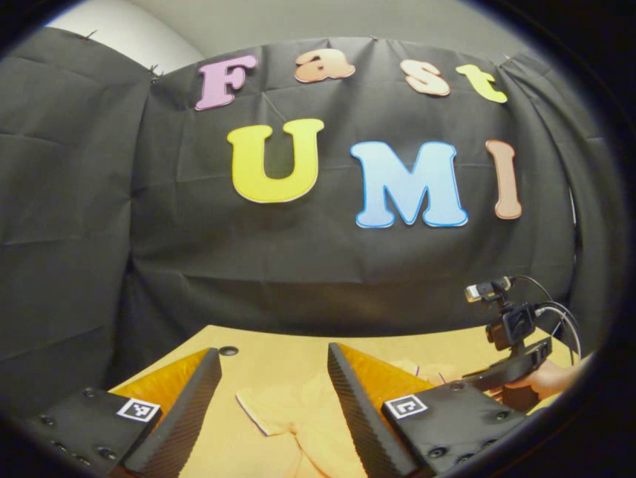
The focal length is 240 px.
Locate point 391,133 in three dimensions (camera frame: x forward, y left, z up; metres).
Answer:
(0.758, -0.284, 0.426)

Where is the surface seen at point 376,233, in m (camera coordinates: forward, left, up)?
(0.748, -0.190, 0.021)

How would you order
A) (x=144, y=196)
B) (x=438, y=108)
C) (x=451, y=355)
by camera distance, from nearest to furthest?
(x=451, y=355)
(x=438, y=108)
(x=144, y=196)

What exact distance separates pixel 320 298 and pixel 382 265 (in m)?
0.23

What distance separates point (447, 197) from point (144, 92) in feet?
5.52

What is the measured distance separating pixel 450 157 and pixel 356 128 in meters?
0.36

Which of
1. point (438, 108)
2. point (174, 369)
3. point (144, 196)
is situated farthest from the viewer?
point (144, 196)

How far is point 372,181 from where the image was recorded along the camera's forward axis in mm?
756

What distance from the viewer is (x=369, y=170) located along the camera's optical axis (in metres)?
0.76

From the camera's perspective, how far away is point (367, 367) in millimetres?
112

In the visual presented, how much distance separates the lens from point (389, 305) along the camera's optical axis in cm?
74.5

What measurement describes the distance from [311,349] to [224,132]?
0.96 m

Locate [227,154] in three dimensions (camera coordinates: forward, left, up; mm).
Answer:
(821, 339, 376)

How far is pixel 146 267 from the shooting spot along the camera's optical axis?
83.0 cm

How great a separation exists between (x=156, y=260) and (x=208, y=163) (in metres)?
0.51

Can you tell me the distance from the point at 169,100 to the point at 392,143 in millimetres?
1110

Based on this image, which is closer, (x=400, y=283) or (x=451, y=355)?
(x=451, y=355)

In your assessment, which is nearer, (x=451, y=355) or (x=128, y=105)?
(x=451, y=355)

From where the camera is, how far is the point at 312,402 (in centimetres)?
38.5

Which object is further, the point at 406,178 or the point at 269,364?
the point at 406,178

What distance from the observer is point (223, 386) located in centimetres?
41.3

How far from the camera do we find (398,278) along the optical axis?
0.74 meters

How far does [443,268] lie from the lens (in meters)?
0.73
